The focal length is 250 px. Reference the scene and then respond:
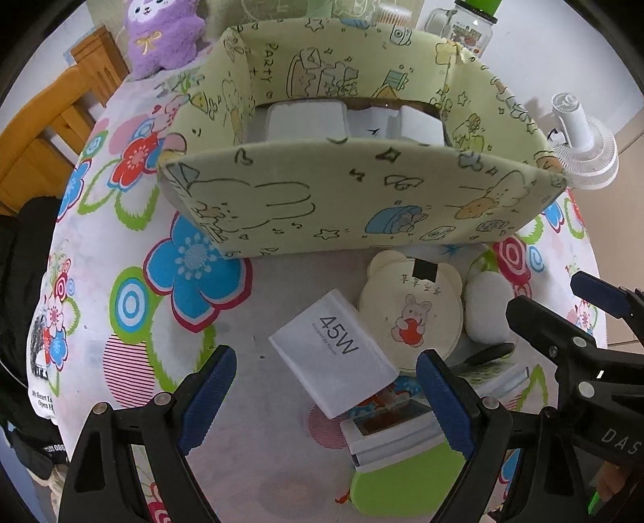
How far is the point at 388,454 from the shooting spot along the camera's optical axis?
96 millimetres

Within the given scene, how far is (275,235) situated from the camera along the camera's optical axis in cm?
12.0

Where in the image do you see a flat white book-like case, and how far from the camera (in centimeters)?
[394,430], 10.1 centimeters

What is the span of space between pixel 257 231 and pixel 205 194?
0.121ft

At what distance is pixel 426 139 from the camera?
152 mm

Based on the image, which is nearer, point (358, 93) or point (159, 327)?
point (159, 327)

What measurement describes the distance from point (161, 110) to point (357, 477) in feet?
1.295

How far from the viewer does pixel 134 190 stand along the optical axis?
162mm

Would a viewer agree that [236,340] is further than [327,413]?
Yes

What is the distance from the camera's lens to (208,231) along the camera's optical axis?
107 mm

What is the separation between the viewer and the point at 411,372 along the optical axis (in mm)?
139

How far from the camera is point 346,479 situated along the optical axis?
12.7 centimetres

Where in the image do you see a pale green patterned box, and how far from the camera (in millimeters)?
(354, 209), 100 millimeters

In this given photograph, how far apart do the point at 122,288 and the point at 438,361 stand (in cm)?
21.1

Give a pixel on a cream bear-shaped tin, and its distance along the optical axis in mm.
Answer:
(410,313), 146 mm

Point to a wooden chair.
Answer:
(36, 136)

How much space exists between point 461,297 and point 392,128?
14.9 centimetres

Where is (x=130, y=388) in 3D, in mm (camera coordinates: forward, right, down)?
(127, -143, 79)

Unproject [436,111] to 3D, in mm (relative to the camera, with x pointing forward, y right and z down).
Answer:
(178, 108, -163)

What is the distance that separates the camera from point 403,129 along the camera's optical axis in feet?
0.497
